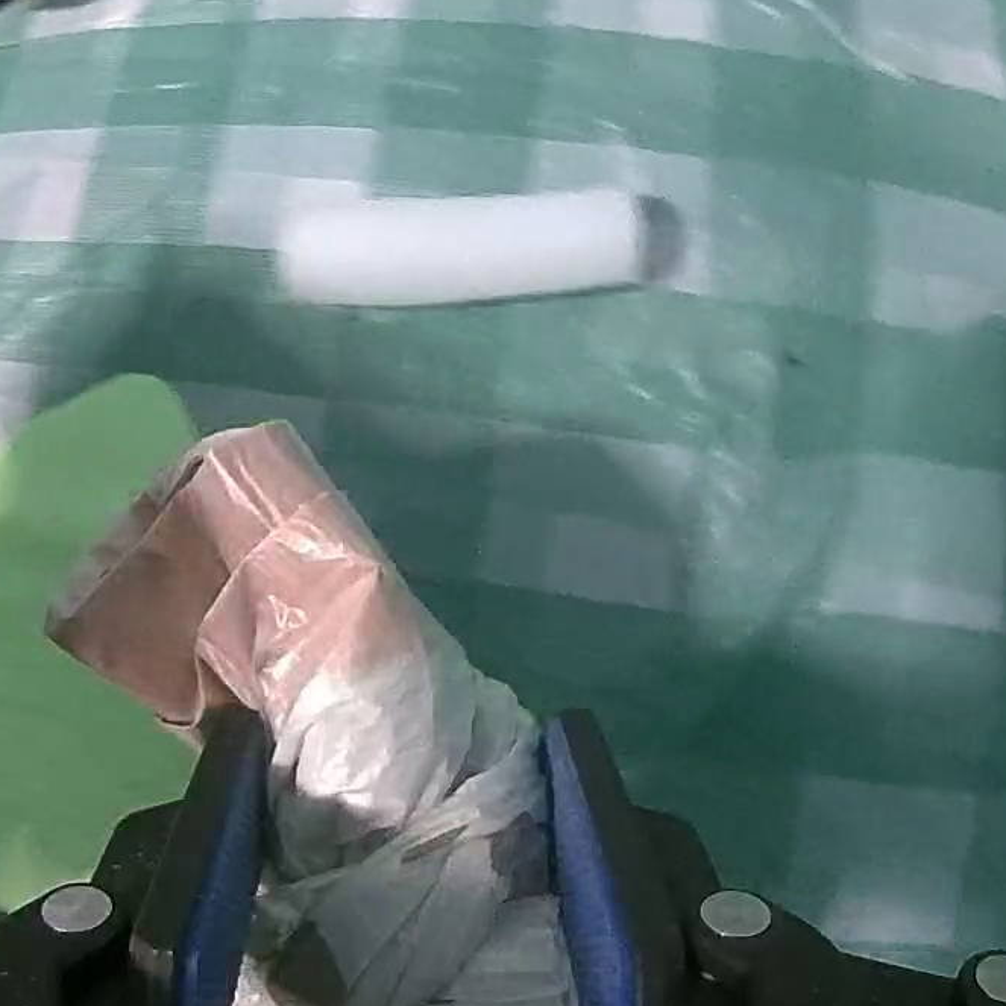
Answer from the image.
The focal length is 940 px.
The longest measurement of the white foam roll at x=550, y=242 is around seven centimetres.
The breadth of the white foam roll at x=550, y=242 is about two centimetres.
